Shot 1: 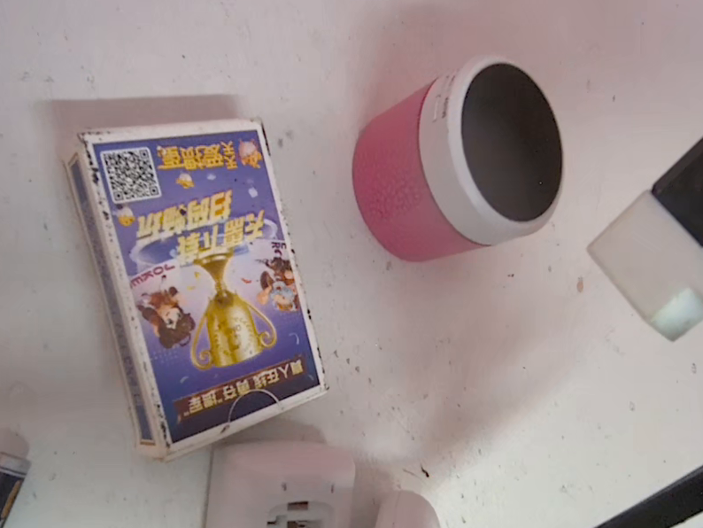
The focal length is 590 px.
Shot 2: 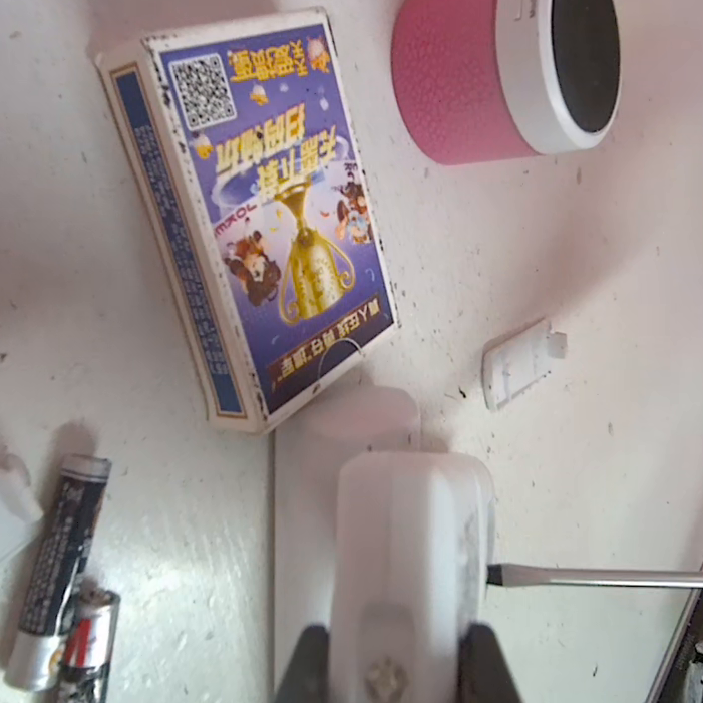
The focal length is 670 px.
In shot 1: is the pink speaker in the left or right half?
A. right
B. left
A
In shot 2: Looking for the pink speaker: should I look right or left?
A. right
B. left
A
